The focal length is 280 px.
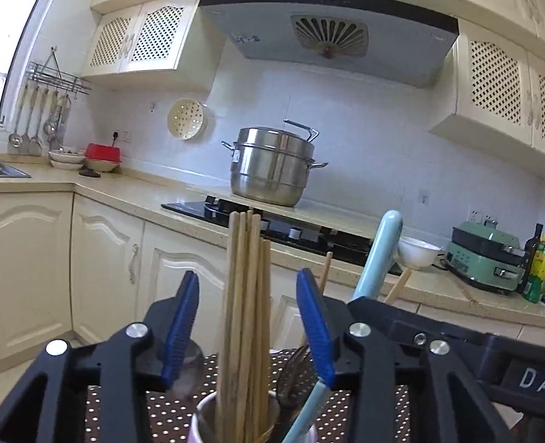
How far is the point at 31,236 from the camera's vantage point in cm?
69.3

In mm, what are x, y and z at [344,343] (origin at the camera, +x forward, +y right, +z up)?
(79, 23, -38)

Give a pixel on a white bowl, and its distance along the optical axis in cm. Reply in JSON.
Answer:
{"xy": [419, 253], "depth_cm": 74.0}

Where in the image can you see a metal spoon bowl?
[188,375]

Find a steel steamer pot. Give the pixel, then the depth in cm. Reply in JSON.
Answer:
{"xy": [273, 166], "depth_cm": 87.1}

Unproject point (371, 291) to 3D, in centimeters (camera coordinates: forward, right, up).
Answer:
(11.8, 4.6, -3.2)

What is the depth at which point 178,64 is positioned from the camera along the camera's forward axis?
973 millimetres

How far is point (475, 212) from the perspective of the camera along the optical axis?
1.002 meters

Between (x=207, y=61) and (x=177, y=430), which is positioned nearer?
(x=177, y=430)

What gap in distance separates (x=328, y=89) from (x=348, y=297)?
2.977ft

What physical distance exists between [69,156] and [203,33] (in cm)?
90.4

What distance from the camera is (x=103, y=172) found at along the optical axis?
132.5 centimetres

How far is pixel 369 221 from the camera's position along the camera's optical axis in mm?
1133

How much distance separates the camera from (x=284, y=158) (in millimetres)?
870

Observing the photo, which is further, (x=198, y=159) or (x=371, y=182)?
(x=198, y=159)

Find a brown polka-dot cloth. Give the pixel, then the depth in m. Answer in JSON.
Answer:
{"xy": [331, 437], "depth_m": 0.237}

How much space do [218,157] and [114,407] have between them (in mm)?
1317

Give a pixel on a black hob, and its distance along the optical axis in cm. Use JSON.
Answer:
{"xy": [280, 222], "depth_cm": 82.4}

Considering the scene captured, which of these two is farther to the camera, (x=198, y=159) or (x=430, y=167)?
(x=198, y=159)

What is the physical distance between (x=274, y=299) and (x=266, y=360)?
1.711 ft

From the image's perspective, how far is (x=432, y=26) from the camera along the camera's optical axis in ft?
1.813

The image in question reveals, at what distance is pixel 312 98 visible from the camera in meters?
1.142
